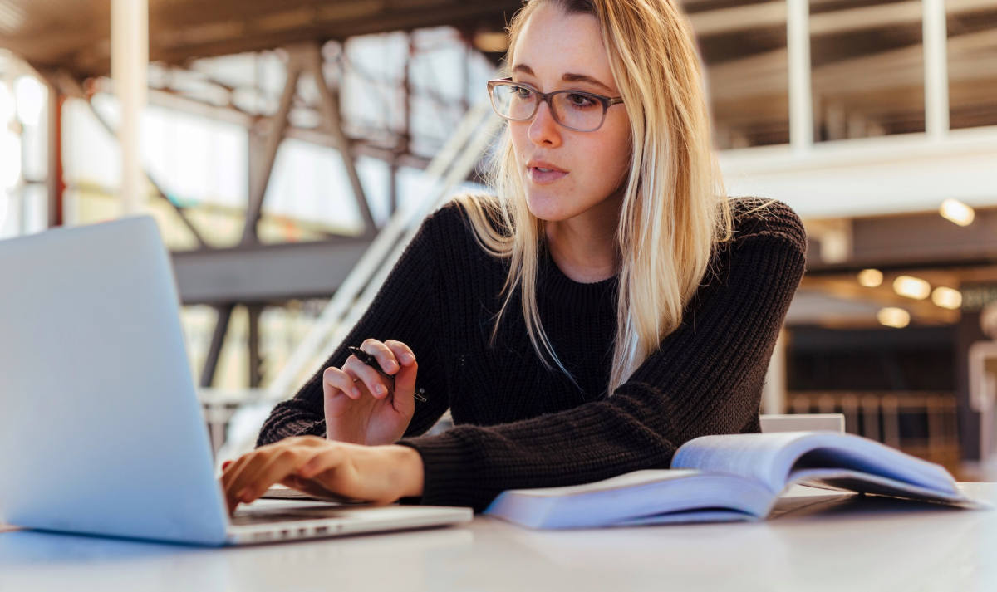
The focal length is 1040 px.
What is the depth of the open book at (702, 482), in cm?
71.2
